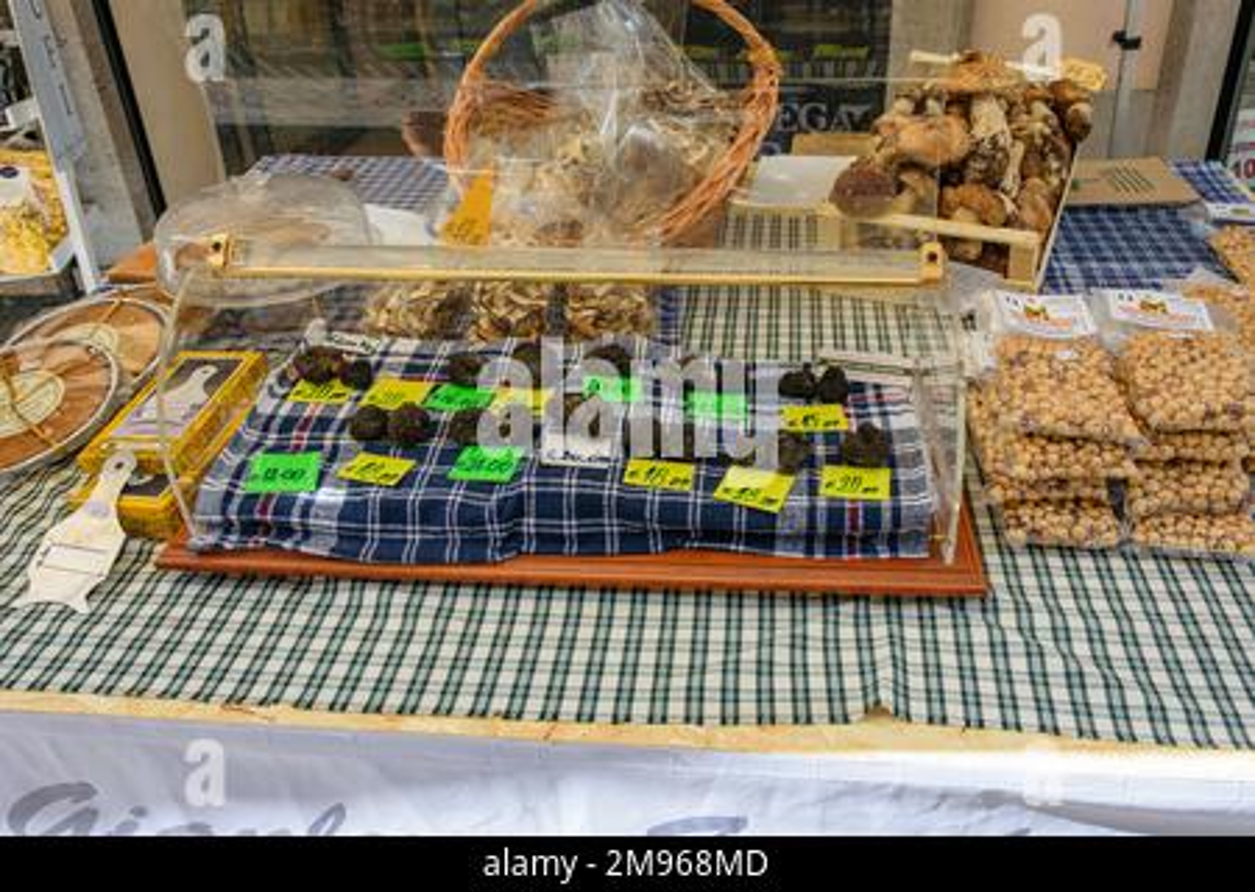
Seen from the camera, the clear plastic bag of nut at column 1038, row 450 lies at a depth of 4.4 ft.
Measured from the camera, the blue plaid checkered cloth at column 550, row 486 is 4.4 ft away.
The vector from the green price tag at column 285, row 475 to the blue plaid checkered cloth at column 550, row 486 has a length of 0.9 ft.
